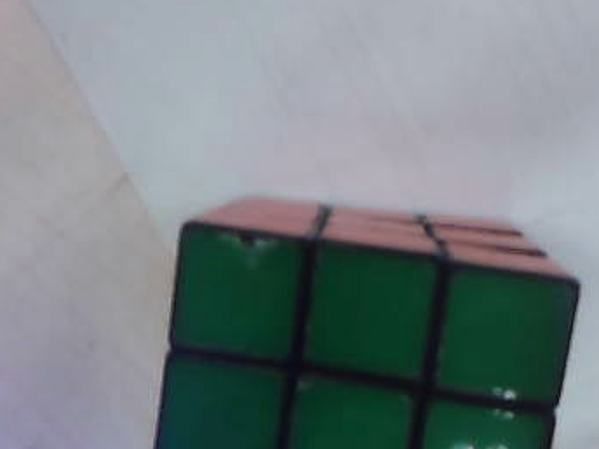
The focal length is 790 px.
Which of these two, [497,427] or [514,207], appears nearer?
[497,427]

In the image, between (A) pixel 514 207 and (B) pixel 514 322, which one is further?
(A) pixel 514 207

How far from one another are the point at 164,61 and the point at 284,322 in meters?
0.079

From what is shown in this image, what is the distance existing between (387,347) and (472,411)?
1.6 cm

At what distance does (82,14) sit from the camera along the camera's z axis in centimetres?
17.3

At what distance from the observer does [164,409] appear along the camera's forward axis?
12.1 centimetres

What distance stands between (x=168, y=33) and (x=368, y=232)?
7.0 cm

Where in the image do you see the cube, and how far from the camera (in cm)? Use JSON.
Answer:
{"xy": [359, 442], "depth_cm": 11.7}

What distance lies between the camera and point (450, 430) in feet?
0.379

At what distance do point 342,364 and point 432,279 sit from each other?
0.060 feet

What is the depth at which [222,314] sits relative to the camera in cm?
11.8

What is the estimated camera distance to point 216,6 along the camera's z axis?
0.557ft

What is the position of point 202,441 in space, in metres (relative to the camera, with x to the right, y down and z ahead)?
(-0.015, 0.033, 0.120)

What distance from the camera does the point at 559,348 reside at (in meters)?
0.113

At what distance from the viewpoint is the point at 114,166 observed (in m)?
0.177

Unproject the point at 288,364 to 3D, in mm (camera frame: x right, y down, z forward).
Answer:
(-2, 21, 117)

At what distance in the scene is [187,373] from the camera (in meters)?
0.119
